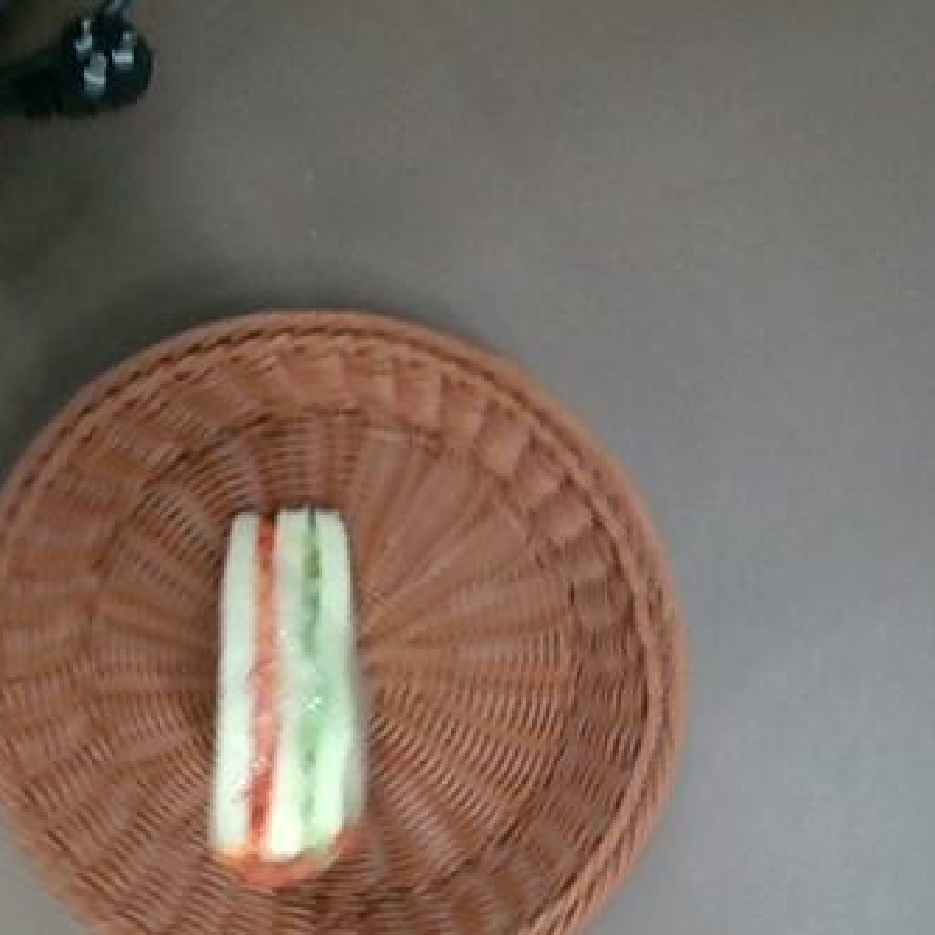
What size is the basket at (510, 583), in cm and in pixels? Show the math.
Real size ≈ 29.5 cm
Edges: (67, 408), (581, 923)
Size in the image = √((581 - 67)² + (923 - 408)²) = 728 px
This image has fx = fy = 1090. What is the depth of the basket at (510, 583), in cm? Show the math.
Distance = focal length × real size / size in the image = 1090 × 29.5 / 728 = 44.2 cm
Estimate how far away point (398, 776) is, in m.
0.486
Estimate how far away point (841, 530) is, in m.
0.460
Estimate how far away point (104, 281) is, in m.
0.472
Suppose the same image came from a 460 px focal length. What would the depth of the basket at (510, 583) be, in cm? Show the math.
Distance = focal length × real size / size in the image = 460 × 29.5 / 728 = 18.6 cm
